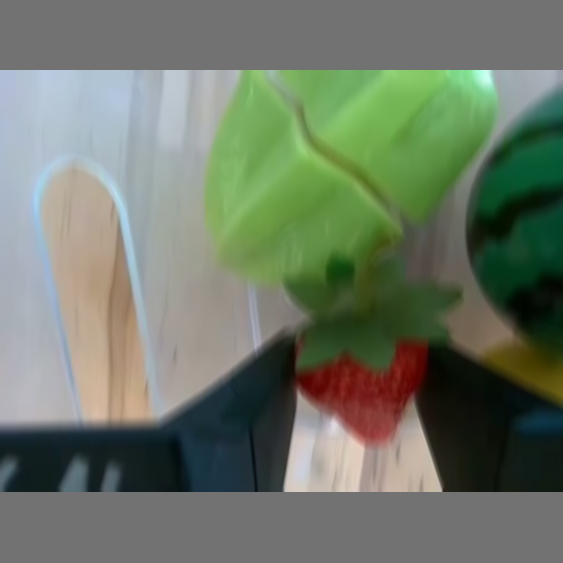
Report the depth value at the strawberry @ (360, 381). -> About 3.2 inches
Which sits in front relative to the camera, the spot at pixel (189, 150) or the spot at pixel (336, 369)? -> The spot at pixel (336, 369)
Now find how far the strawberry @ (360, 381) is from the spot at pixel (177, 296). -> About 3.1 inches
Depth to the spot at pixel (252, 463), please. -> About 2.4 inches
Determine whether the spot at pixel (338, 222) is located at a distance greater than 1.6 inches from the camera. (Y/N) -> Y
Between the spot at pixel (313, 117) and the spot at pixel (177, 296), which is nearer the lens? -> The spot at pixel (313, 117)
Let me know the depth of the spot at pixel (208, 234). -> About 5.3 inches
